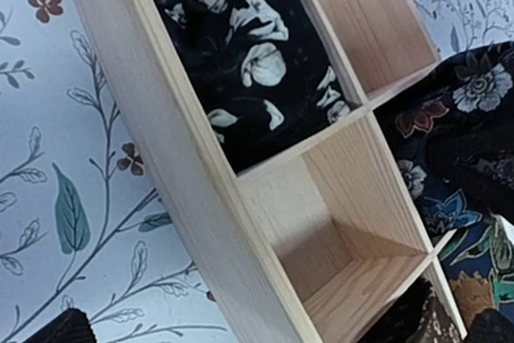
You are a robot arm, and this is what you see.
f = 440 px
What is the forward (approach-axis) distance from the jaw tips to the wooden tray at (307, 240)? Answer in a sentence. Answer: Projected onto the approach axis, the distance from the fingertips to the wooden tray comes to 4.1 inches.
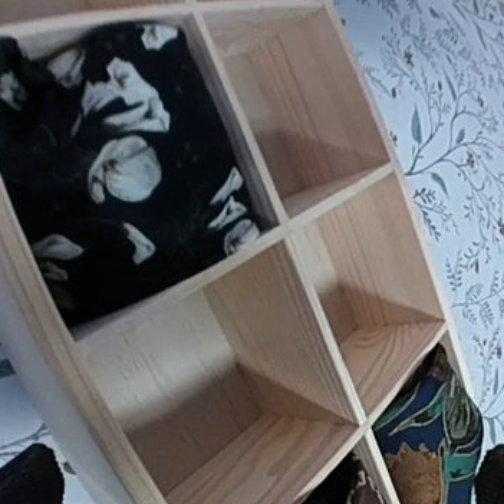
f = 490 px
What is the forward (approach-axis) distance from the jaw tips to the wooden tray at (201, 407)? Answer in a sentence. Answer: Projected onto the approach axis, the distance from the fingertips to the wooden tray comes to 2.7 inches.
